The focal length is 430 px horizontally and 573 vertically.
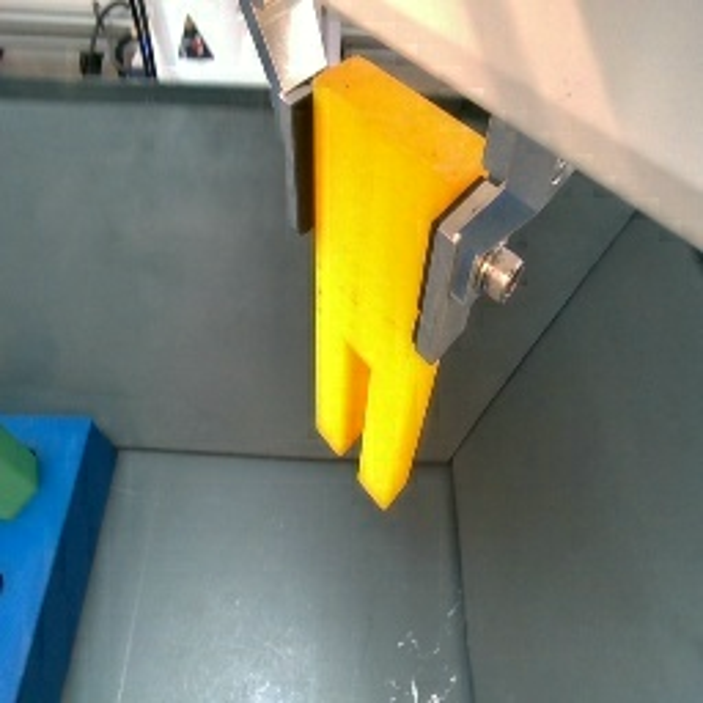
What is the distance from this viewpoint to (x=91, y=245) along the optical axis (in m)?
0.334

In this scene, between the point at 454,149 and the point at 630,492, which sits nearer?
the point at 454,149

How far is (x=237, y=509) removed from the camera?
35.6 centimetres

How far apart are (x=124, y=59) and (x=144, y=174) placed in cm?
34.2

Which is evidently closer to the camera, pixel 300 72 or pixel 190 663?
pixel 300 72

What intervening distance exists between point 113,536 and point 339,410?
24.4 centimetres

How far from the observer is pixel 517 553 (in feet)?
0.997

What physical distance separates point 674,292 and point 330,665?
0.305 meters

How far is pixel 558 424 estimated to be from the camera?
0.312 metres

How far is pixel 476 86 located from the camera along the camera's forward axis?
3.18 inches

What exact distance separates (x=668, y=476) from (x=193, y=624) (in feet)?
1.076

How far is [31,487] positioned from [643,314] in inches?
17.23

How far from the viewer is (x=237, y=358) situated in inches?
13.82

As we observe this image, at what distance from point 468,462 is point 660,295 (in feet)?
0.534

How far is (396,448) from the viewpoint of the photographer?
0.185m

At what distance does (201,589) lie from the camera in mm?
330

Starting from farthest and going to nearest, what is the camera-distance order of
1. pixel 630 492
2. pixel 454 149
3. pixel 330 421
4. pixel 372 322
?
pixel 630 492 > pixel 330 421 > pixel 372 322 > pixel 454 149

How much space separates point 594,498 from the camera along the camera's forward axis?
11.01 inches

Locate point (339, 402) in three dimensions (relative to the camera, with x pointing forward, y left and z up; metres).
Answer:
(0.206, 0.002, -0.017)

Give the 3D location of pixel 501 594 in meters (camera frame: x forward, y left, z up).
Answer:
(0.303, -0.112, -0.128)

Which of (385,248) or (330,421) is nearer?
(385,248)

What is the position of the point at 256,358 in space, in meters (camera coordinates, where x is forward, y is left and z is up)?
(0.351, 0.070, -0.002)

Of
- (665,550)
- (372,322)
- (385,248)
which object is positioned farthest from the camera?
(665,550)
